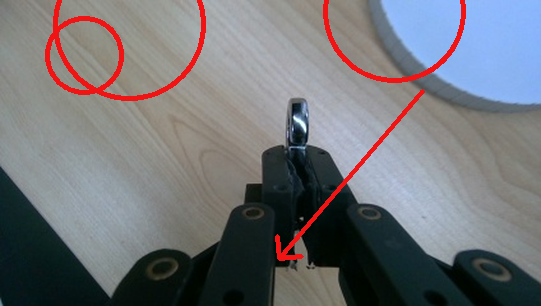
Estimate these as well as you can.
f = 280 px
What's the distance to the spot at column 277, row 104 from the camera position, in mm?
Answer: The range from the camera to the spot at column 277, row 104 is 180mm.
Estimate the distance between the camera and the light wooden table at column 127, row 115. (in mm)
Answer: The photo places the light wooden table at column 127, row 115 at a depth of 180mm.
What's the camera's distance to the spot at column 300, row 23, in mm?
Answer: The estimated depth of the spot at column 300, row 23 from the camera is 187mm.
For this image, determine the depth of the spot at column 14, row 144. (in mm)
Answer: As far as I can tell, the spot at column 14, row 144 is 178mm from the camera.
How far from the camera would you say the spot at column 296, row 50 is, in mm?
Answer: The camera is separated from the spot at column 296, row 50 by 184mm.
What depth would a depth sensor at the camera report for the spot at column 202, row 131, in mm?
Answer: The distance from the camera to the spot at column 202, row 131 is 178mm.
